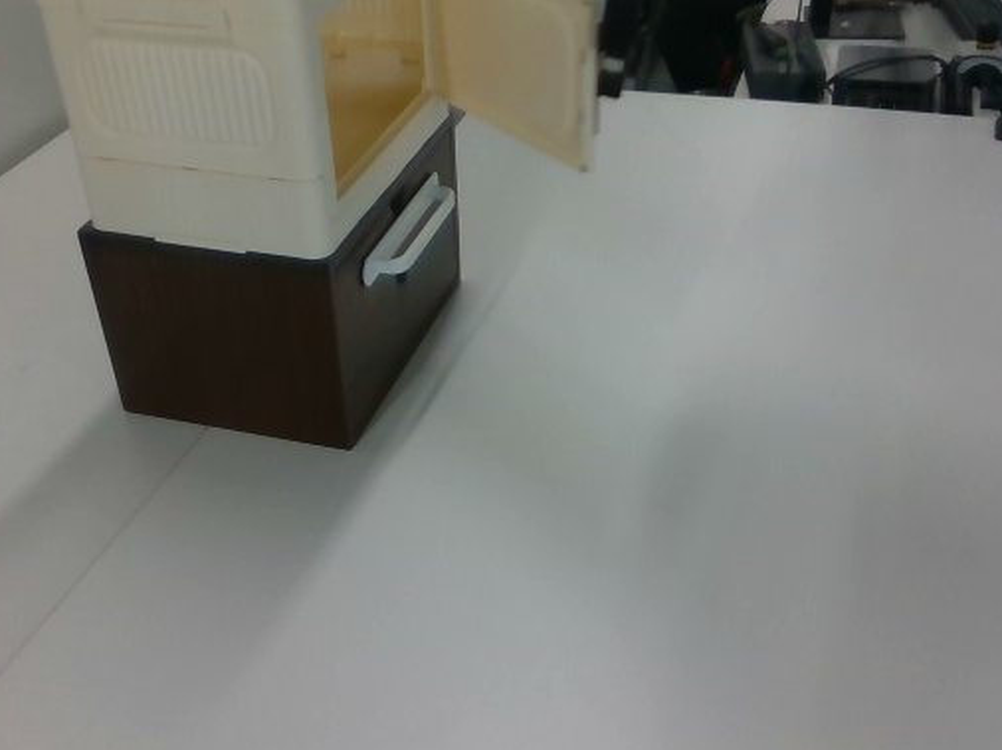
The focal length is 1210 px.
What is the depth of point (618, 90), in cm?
104.1
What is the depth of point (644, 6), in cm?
100.4
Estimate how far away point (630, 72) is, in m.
1.094
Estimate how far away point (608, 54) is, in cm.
101.6
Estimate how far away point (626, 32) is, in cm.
98.4
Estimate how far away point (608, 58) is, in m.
1.022
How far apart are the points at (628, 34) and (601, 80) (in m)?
0.058
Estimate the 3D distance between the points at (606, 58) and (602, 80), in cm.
1.9
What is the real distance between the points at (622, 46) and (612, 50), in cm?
1.0
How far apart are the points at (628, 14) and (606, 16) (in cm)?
1.8
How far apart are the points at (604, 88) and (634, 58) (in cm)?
7.1
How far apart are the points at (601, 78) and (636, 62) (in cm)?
7.2
